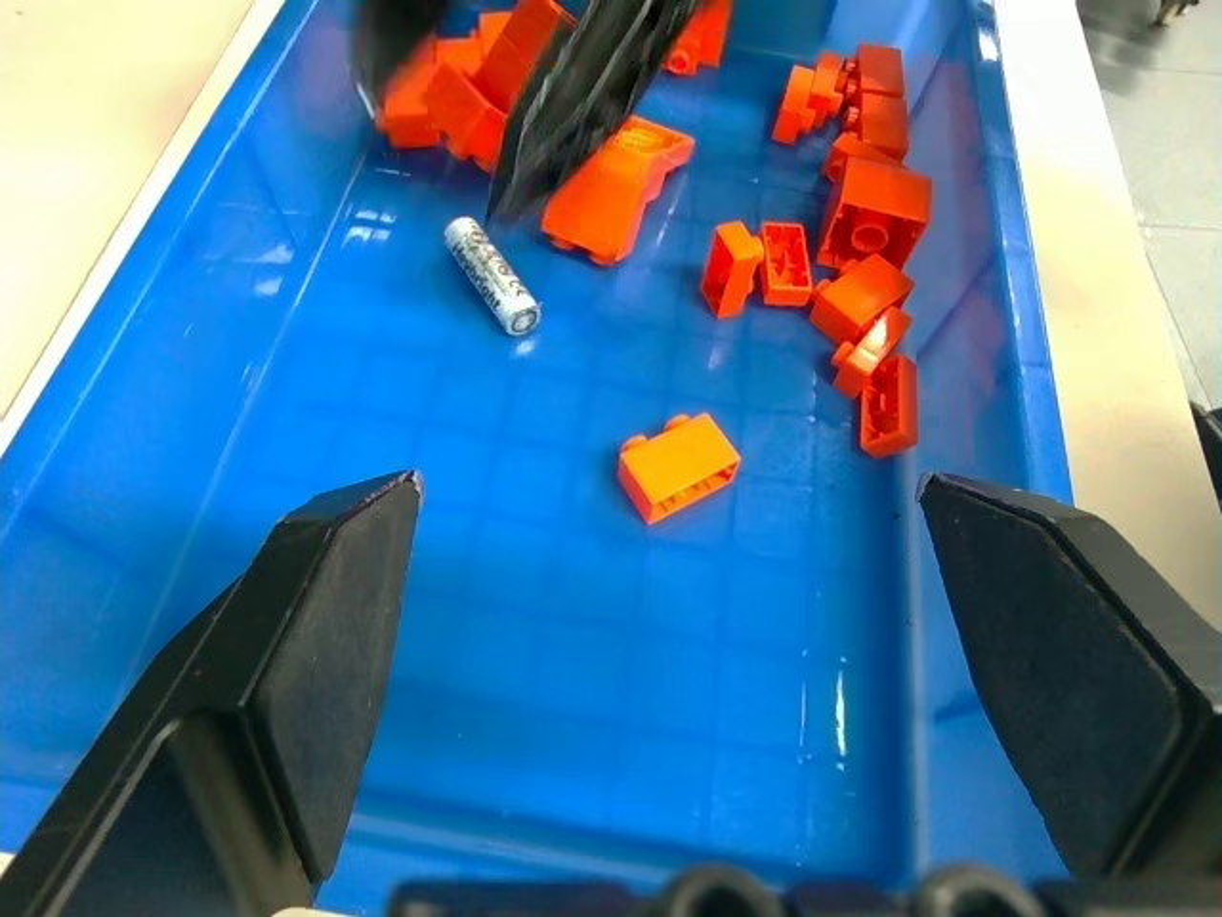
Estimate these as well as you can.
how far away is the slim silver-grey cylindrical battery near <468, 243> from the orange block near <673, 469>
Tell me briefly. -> That's roughly 103 mm.
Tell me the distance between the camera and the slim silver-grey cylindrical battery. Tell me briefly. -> Close to 244 mm.
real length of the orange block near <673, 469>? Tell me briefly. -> Somewhere around 33 mm.
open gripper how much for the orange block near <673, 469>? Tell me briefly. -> roughly 22 mm
